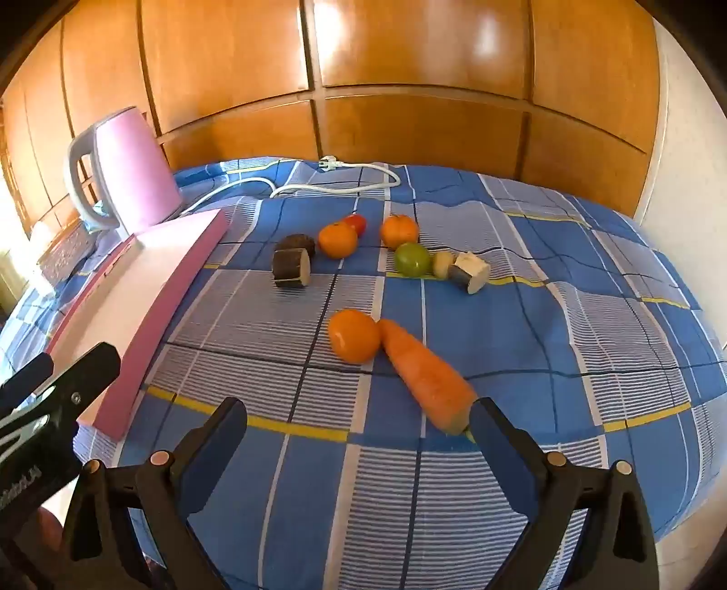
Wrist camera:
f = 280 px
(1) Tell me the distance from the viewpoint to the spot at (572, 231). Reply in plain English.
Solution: The spot at (572, 231) lies at roughly 32.3 centimetres from the camera.
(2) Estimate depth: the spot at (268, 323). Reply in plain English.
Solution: From the lens, the spot at (268, 323) is about 21.1 centimetres away.
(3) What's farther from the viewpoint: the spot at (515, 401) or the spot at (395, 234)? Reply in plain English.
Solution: Of the spot at (515, 401) and the spot at (395, 234), the one farther from the camera is the spot at (395, 234).
